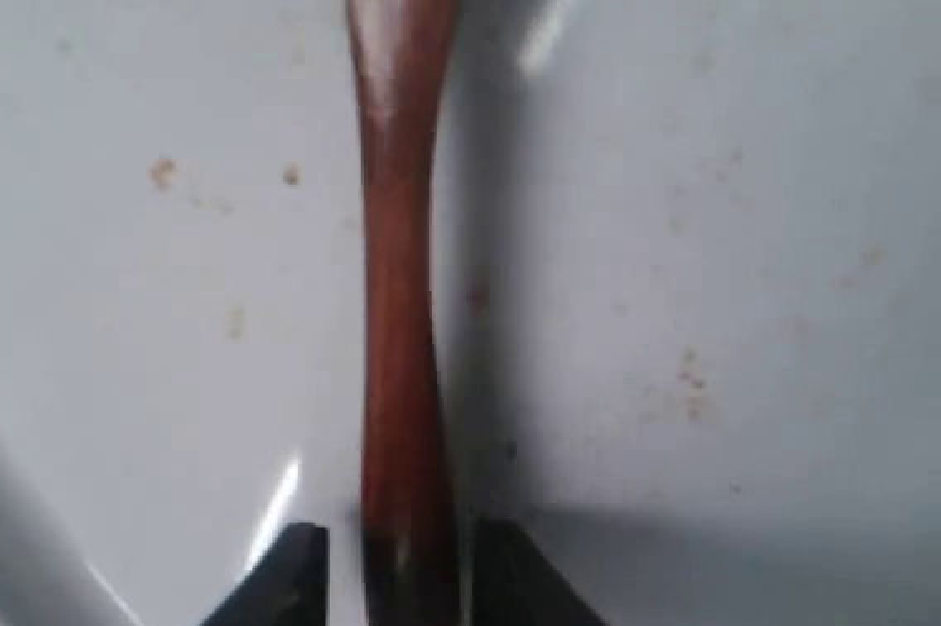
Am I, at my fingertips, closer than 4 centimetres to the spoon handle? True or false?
False.
